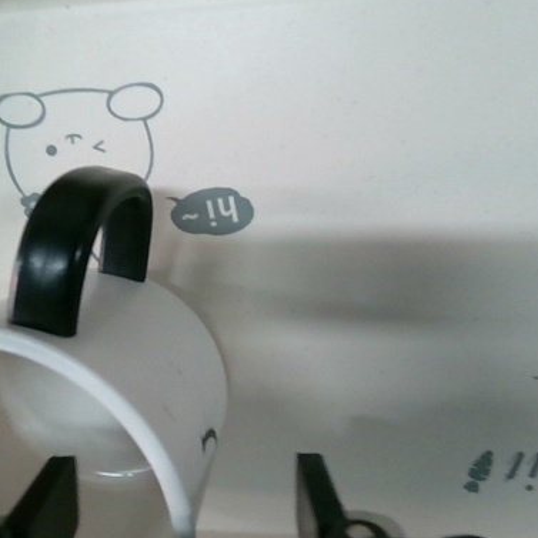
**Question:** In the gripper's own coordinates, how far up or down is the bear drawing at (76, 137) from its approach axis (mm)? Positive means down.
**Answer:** -105

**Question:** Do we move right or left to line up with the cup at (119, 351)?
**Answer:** left

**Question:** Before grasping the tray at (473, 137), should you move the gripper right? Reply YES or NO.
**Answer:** YES

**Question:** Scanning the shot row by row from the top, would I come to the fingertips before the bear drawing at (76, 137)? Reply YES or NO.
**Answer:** NO

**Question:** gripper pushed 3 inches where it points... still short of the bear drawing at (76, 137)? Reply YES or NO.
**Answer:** NO

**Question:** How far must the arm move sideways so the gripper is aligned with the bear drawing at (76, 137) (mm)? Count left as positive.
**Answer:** +39

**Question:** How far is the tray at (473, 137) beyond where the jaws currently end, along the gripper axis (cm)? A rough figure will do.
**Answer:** 2

